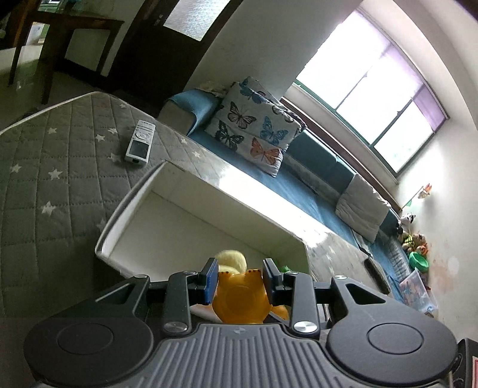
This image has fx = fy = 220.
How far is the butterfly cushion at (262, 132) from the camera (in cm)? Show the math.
Physical span: about 58.8 cm
Endpoints: (219, 105), (287, 148)
Apparent span = sqrt((287 - 219)^2 + (148 - 105)^2) = 80 px
Depth = focal length * physical span / apparent span = 220 * 58.8 / 80 = 161.7 cm
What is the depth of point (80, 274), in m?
0.20
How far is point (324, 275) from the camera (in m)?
0.48
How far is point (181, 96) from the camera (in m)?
1.11
